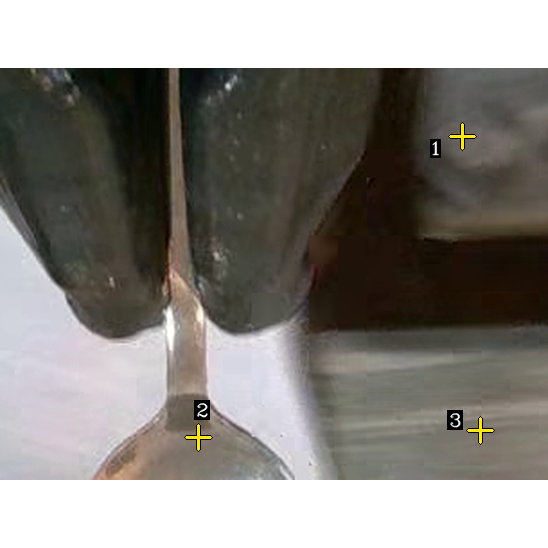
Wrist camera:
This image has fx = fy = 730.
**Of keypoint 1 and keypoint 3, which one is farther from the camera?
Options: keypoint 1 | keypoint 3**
keypoint 1

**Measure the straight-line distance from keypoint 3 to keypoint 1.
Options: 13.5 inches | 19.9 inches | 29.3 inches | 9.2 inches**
19.9 inches

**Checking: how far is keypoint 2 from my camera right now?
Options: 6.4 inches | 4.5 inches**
4.5 inches

